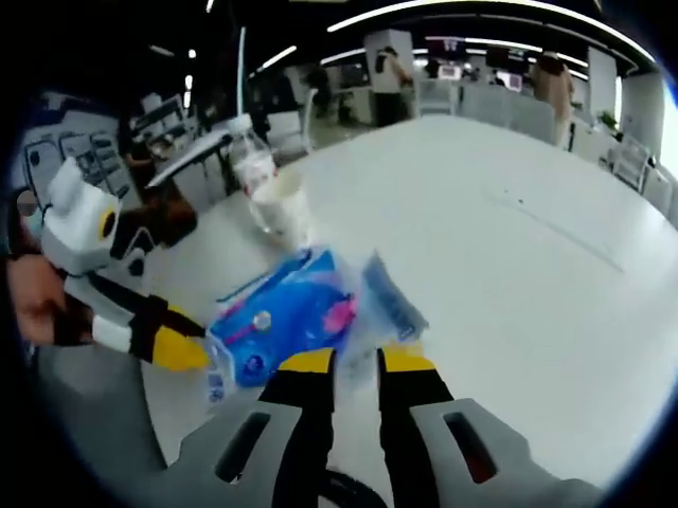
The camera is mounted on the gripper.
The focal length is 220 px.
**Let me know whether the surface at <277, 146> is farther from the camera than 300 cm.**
No.

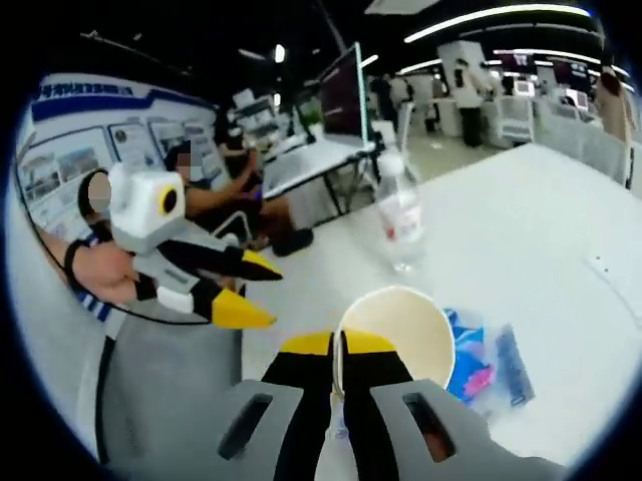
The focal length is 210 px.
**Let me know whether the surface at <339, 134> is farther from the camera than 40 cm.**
Yes.

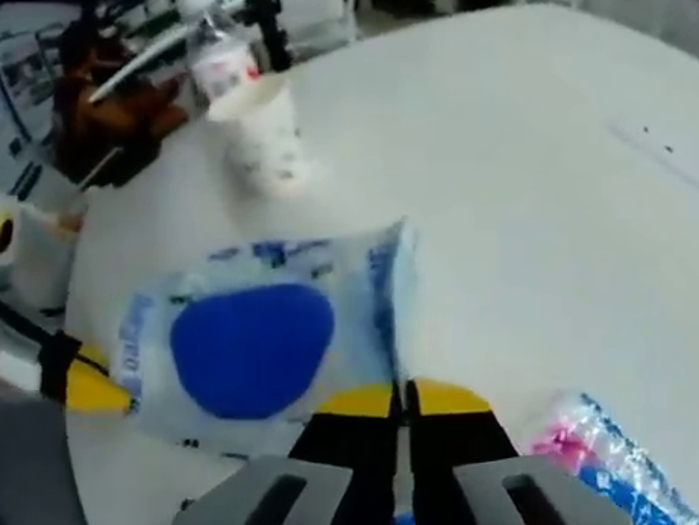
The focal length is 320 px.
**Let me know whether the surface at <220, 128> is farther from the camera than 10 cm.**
Yes.

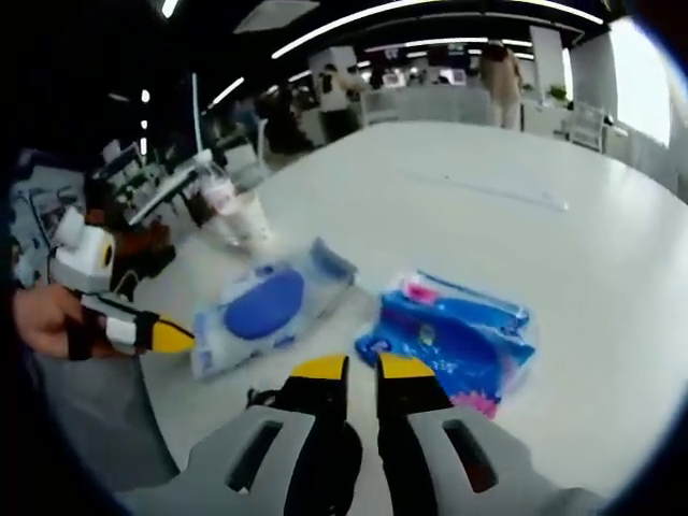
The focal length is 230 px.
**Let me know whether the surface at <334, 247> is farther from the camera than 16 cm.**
Yes.

